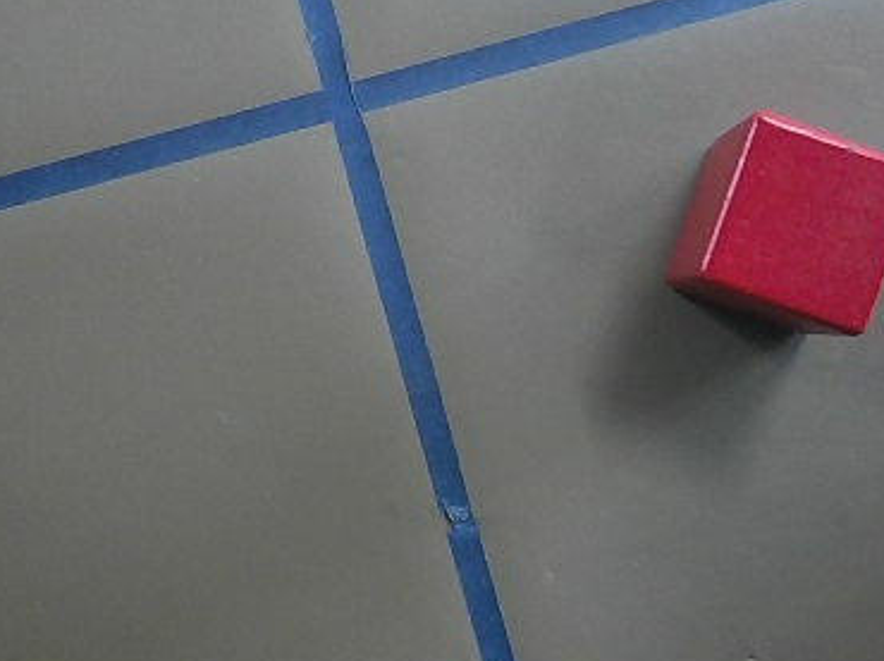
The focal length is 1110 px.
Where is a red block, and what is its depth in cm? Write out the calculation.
Position in the image: (796, 215)
Edges: (762, 314), (825, 131)
Size in the image = √((825 - 762)² + (314 - 131)²) = 194 px
Physical size ≈ 5.2 cm
Depth = focal length × physical size / size in the image = 1110 × 5.2 / 194 = 29.8 cm
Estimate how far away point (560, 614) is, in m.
0.347
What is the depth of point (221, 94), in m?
0.339
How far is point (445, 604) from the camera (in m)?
0.345
